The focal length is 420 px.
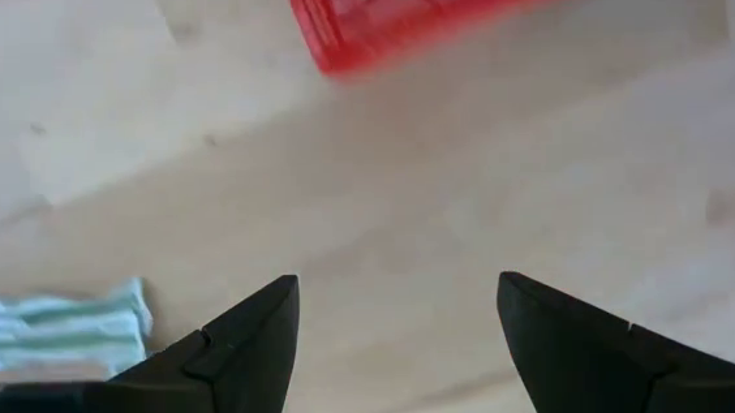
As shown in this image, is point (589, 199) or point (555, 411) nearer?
point (555, 411)

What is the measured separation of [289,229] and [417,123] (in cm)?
8.7

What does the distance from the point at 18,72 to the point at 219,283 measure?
142mm

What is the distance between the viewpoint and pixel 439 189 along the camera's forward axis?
0.22 m

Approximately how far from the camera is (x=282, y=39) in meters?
0.20

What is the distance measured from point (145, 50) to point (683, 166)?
0.28 m

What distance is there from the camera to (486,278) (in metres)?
0.24

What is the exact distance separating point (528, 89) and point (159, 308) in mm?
230

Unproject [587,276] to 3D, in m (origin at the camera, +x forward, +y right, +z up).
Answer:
(0.240, 0.124, -0.040)

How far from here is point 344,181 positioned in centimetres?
21.9

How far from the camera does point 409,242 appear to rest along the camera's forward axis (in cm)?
23.0

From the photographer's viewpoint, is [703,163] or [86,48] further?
[703,163]

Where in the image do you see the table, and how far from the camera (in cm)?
(366, 236), 22.8 cm

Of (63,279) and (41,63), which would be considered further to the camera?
(63,279)

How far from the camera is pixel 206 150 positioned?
21.2 cm

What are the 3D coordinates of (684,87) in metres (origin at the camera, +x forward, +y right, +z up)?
(0.214, 0.158, 0.059)

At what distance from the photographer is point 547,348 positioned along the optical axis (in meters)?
0.08

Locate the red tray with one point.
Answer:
(418, 13)

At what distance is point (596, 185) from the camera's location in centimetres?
22.6
